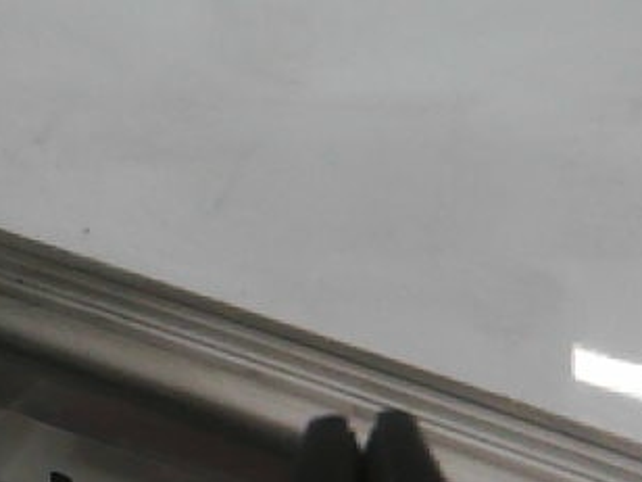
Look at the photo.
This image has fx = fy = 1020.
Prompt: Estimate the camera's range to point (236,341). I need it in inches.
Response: Estimated at 7.3in.

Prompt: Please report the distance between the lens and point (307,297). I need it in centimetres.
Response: Looks like 18.5cm.

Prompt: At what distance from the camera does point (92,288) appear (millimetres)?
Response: Point (92,288) sits about 191mm away.

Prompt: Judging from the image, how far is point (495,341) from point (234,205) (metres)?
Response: Somewhere around 0.053m.

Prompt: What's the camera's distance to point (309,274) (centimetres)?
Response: 18.5cm or so.

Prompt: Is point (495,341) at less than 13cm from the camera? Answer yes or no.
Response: no

